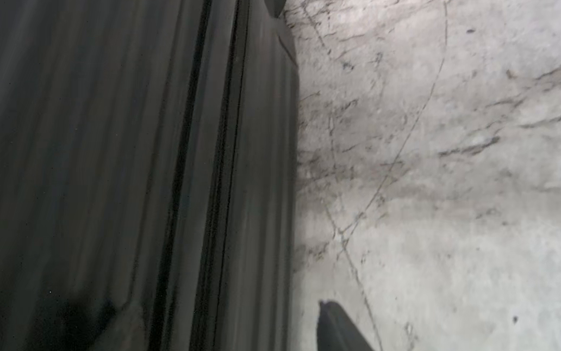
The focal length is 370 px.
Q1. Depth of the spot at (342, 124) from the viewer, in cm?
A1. Roughly 25.5 centimeters.

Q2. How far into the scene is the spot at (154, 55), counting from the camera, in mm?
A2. 112 millimeters, roughly.

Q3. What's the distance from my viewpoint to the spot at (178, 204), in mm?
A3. About 117 millimeters from the camera.

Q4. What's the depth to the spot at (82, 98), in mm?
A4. Depth: 90 millimeters.

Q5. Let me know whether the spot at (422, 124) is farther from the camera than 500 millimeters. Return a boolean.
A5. False

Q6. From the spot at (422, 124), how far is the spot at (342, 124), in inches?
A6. About 1.9 inches.

